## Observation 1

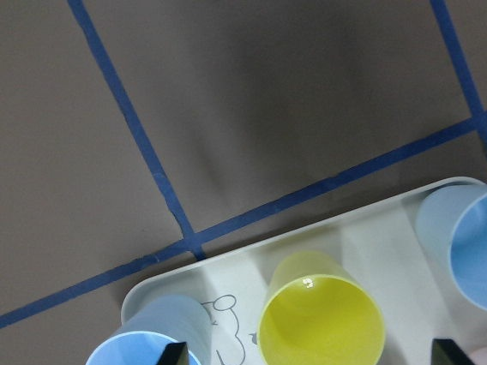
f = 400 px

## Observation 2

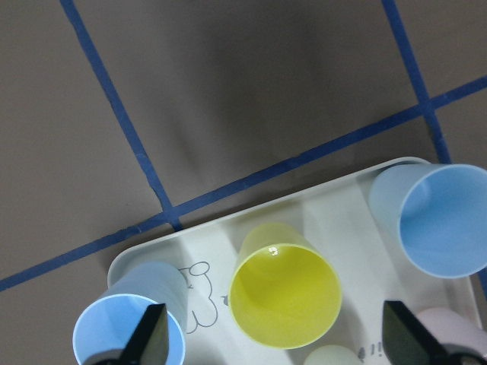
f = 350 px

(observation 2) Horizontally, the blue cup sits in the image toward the right.
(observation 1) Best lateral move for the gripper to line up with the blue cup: right.
